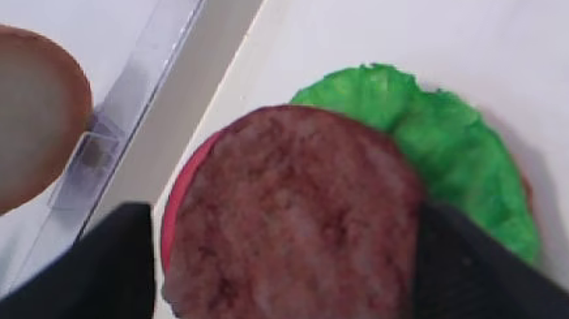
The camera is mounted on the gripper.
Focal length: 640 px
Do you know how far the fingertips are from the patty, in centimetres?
approximately 3.5 centimeters
